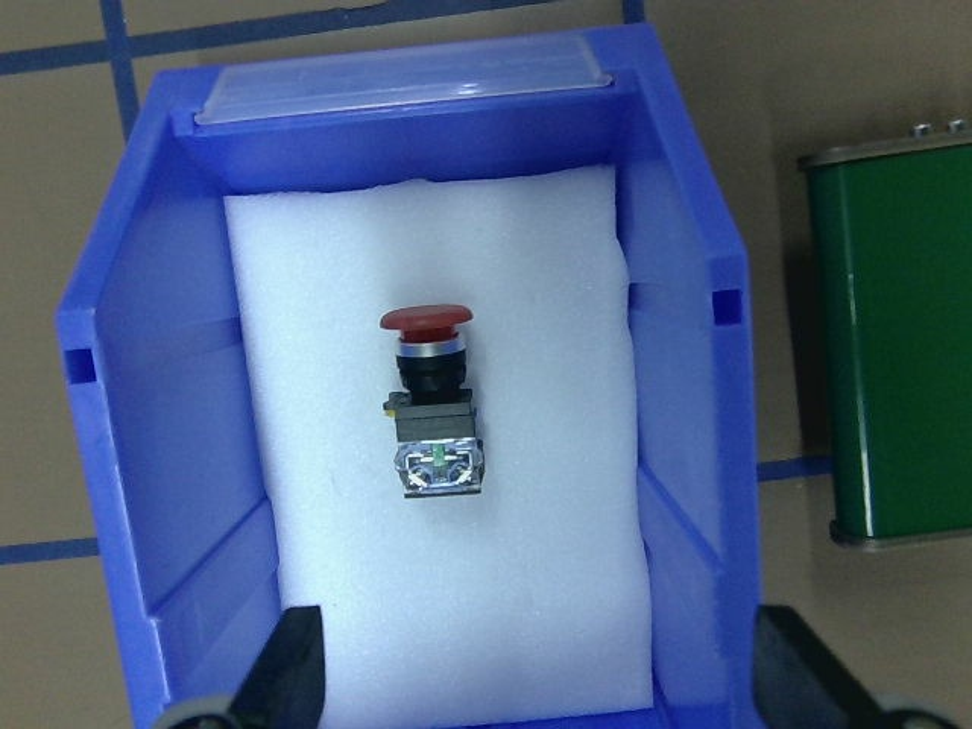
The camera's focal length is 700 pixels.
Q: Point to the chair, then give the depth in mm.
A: Not in frame
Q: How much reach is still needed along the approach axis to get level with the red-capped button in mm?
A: Approx. 126 millimeters
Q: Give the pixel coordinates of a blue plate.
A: Can't see any blue plate
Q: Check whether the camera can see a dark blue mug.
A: No
